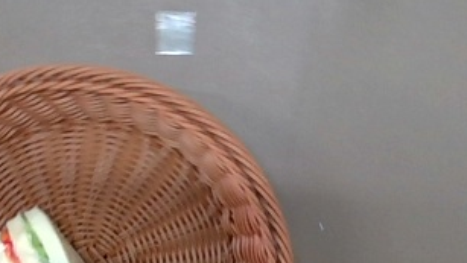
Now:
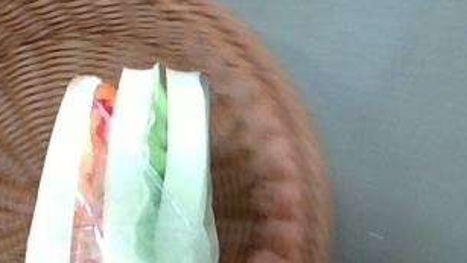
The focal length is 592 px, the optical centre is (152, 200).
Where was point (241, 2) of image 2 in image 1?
[168, 70]
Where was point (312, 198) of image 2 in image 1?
[267, 214]
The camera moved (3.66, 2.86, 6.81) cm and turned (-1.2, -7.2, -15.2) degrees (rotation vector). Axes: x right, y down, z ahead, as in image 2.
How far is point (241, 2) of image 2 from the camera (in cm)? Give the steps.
Same point in image 1: (168, 70)
Lens distortion: small
Corrected for the turn = (168, 70) rotated by (1.2, 7.2, 15.2) degrees = (279, 74)
Disparity in y = 74 - 2 = 72 px
Pixels from centre = 74 - 200 = -126 px
Depth = (focal length * move down - pixels from centre * move ahead) / disparity = (592 * 2.86 - (-126) * 6.81) / 72 = (1693.12 - (-858.06)) / 72 = 2551.18 / 72 = 35.4 cm
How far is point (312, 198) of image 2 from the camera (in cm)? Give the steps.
Same point in image 1: (267, 214)
Lens distortion: small
Corrected for the turn = (267, 214) rotated by (1.2, 7.2, 15.2) degrees = (339, 243)
Disparity in y = 243 - 198 = 45 px
Pixels from centre = 243 - 200 = 43 px
Depth = (focal length * move down - pixels from centre * move ahead) / disparity = (592 * 2.86 - 43 * 6.81) / 45 = (1693.12 - 292.83) / 45 = 1400.29 / 45 = 31.1 cm
